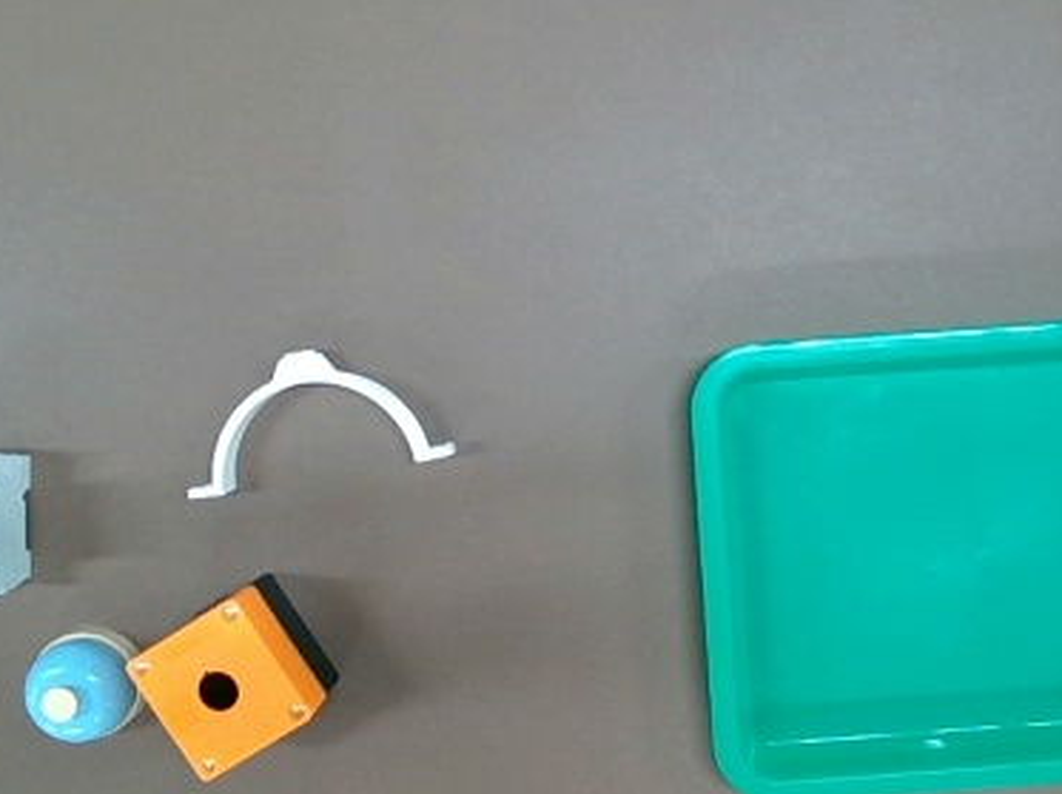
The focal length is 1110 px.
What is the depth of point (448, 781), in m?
0.659
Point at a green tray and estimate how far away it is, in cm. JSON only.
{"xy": [710, 573], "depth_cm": 61.7}
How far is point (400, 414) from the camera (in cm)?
61.7
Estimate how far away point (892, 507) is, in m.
0.641
